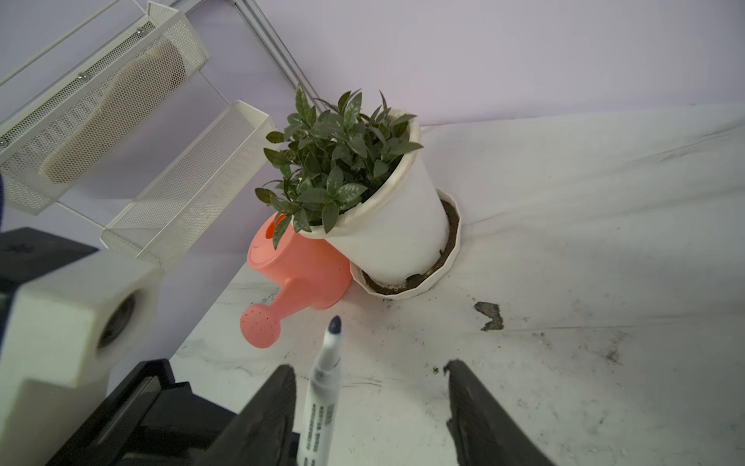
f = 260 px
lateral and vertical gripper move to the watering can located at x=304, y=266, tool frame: left: 0.082 metres, then down: 0.098 metres
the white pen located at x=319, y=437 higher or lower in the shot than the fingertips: lower
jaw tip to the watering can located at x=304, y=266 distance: 0.245 metres
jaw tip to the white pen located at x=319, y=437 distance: 0.024 metres
